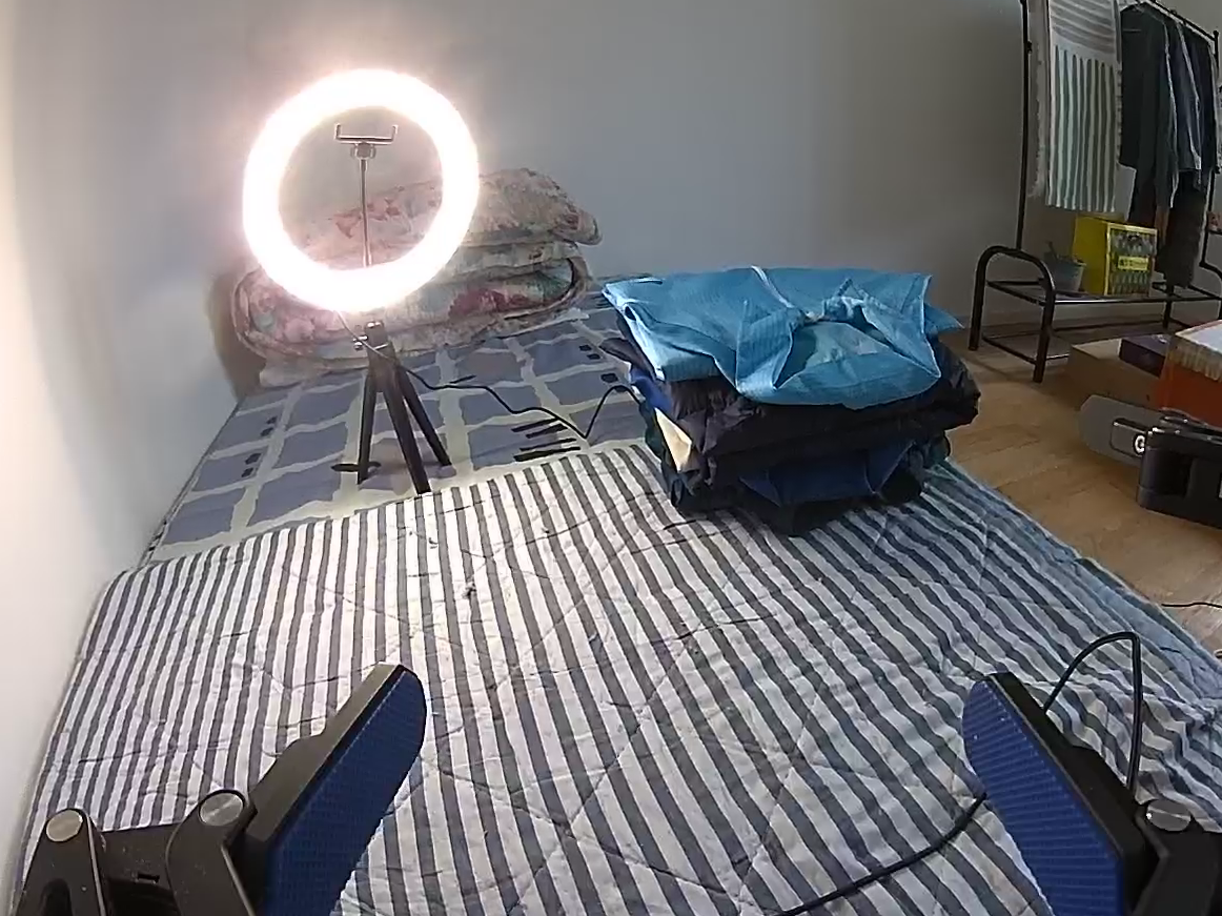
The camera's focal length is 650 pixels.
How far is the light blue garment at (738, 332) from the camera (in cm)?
61.7
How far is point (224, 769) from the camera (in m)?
0.350
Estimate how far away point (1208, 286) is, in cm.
224.5
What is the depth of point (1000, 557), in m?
0.541
